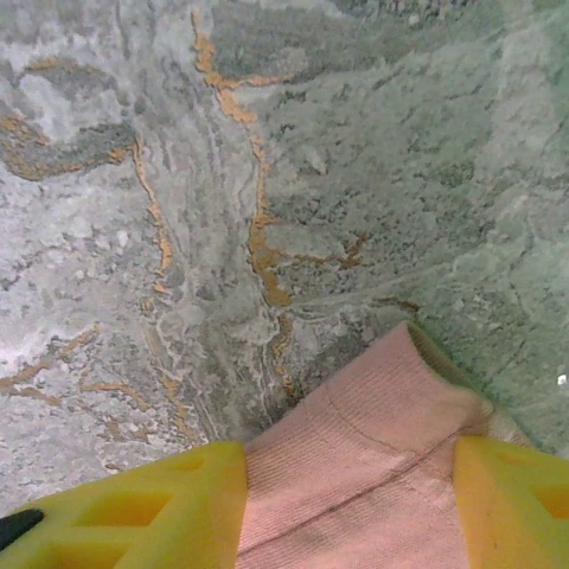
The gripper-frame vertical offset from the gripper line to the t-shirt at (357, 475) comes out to 0.2 inches down.
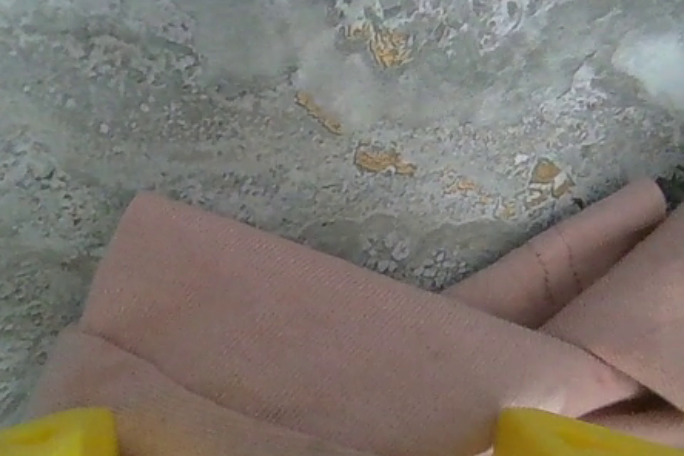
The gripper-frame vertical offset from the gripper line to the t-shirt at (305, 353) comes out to 0.5 inches up.
